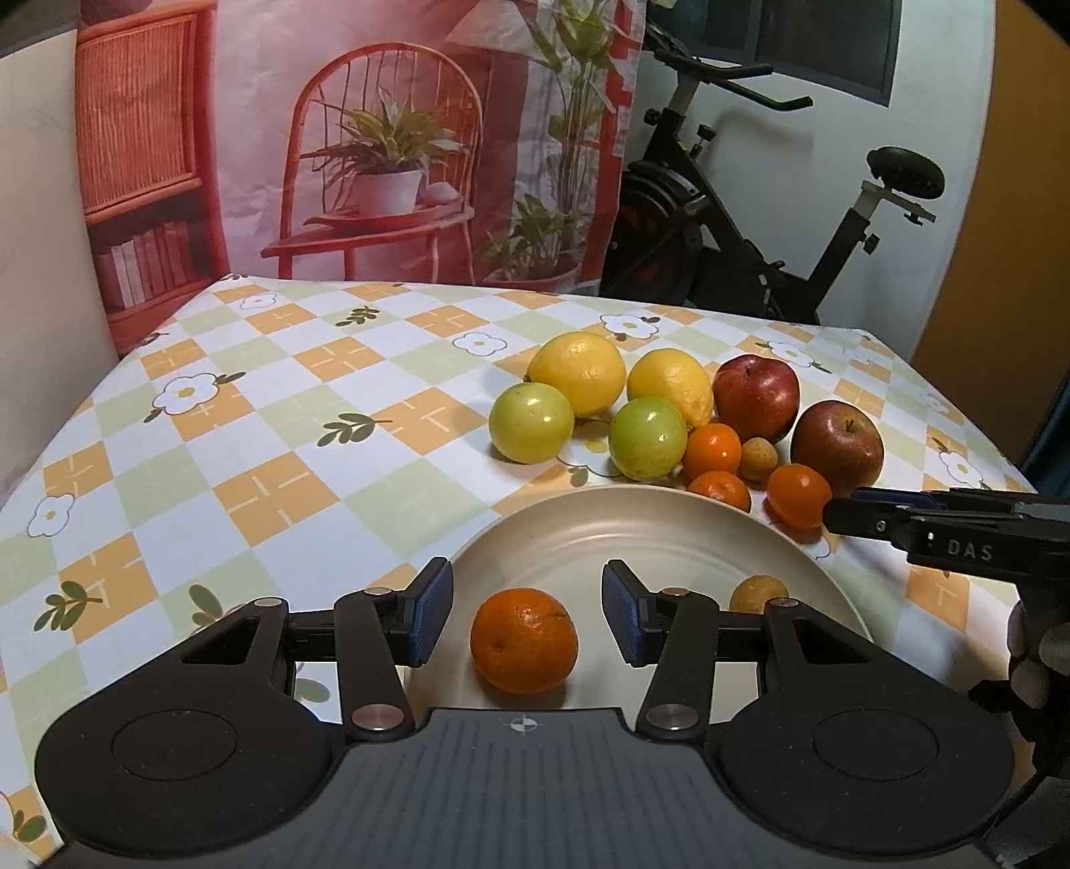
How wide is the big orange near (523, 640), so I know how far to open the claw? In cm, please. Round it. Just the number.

4

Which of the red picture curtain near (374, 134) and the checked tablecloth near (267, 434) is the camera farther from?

red picture curtain

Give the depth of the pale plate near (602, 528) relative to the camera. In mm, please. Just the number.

237

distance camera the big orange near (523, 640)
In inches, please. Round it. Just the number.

6

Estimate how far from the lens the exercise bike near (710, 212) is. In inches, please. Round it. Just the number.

47

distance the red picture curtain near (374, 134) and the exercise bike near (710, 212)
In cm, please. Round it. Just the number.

91

